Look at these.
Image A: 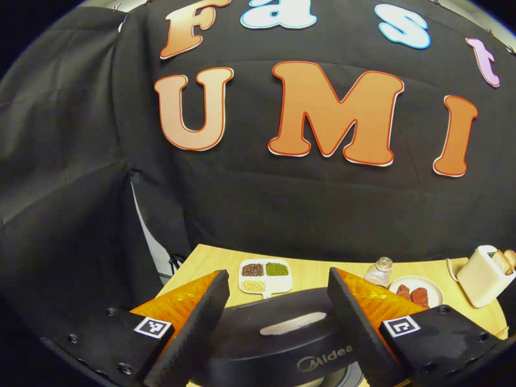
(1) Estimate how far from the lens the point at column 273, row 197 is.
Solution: 66 centimeters
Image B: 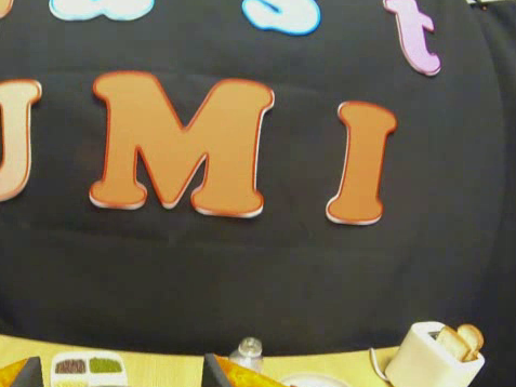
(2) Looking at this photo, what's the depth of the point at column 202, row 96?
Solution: 68 centimeters
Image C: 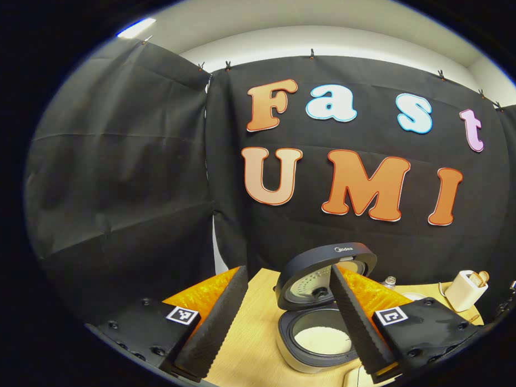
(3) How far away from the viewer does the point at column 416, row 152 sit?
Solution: 52 centimeters
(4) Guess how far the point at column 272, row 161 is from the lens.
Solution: 85 centimeters
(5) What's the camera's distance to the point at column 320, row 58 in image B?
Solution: 73 centimeters
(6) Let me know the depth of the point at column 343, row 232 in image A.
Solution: 65 centimeters
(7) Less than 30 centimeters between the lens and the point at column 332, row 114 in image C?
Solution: no
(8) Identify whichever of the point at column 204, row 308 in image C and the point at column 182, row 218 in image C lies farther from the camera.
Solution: the point at column 182, row 218 in image C
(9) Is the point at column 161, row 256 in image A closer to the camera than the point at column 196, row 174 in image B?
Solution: no
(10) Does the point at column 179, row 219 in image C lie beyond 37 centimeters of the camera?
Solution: yes
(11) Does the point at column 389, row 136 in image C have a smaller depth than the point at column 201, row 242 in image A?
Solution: yes
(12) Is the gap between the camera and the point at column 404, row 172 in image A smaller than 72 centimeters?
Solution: yes
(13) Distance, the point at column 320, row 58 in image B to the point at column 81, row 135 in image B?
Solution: 56 centimeters
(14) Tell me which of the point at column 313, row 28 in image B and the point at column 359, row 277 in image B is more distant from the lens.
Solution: the point at column 359, row 277 in image B
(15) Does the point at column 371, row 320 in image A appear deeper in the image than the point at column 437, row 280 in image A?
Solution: no
